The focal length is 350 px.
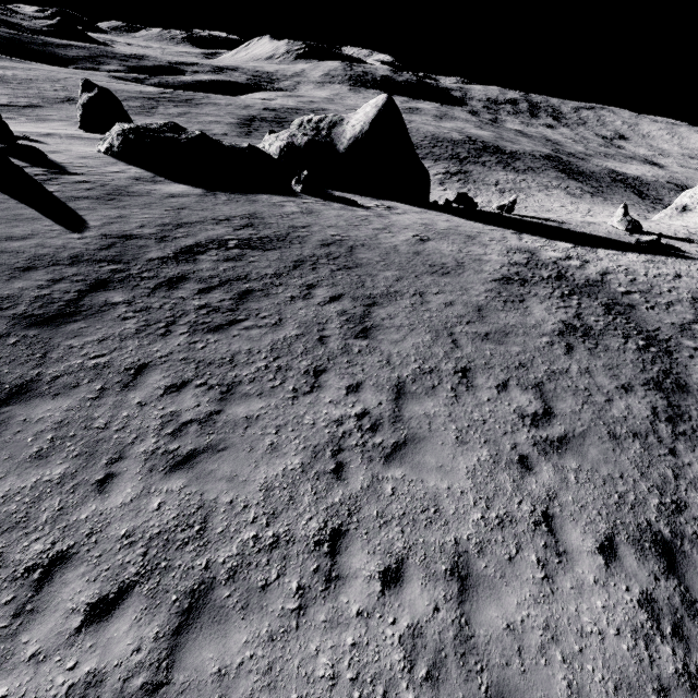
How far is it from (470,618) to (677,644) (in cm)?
326

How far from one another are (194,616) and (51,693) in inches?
62.0

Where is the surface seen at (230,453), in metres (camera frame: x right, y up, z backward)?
(-2.32, -2.04, -6.84)

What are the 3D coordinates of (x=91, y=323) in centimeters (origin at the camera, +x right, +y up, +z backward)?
(-666, 66, -901)

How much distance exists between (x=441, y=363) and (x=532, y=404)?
2548 mm

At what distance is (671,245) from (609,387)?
72.5ft

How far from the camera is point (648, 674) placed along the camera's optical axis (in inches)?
197

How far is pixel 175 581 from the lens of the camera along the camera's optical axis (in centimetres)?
510

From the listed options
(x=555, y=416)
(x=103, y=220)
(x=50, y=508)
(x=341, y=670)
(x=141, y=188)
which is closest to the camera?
(x=341, y=670)

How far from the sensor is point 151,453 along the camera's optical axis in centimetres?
661

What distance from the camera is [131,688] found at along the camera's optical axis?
13.8 feet

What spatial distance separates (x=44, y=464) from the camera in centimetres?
615

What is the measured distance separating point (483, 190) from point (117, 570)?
58.0 metres

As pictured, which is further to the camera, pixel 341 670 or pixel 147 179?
pixel 147 179

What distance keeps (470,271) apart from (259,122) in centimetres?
5801

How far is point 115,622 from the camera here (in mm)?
4664

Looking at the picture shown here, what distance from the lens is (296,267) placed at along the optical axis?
12.9 metres

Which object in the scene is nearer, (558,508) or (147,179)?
(558,508)

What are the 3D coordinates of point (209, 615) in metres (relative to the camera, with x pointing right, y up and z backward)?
(-1.93, -3.71, -4.86)

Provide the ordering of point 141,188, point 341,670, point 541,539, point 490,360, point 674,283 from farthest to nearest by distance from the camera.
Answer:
point 674,283
point 141,188
point 490,360
point 541,539
point 341,670

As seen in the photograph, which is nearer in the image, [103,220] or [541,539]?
[541,539]

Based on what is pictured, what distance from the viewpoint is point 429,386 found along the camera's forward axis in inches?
359

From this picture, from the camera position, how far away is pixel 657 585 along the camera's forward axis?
6008 mm
